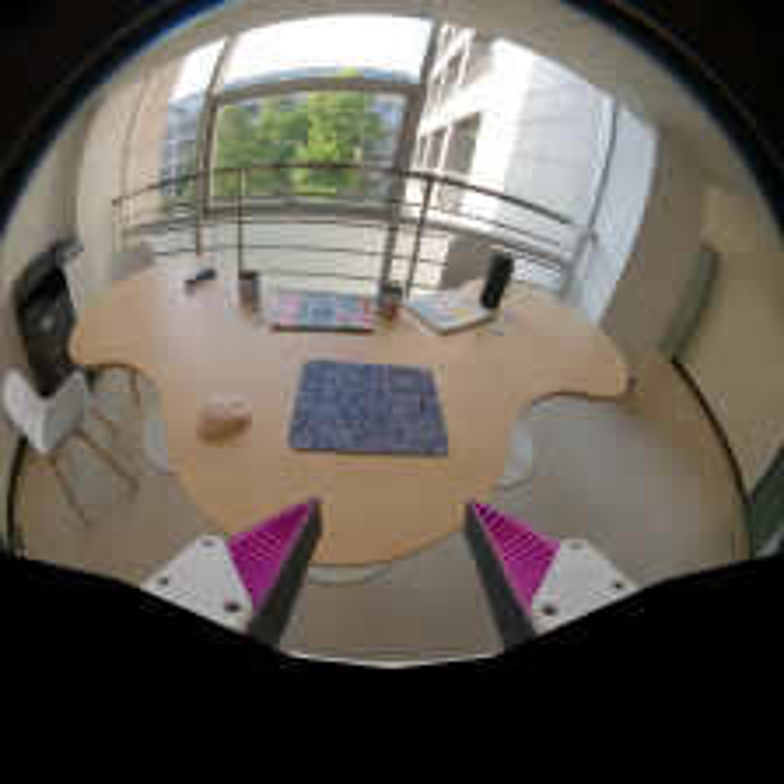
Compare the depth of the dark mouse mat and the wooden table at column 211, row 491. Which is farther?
dark mouse mat
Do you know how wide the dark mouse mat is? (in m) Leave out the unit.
0.297
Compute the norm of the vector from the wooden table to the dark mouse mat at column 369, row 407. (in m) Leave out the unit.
0.347
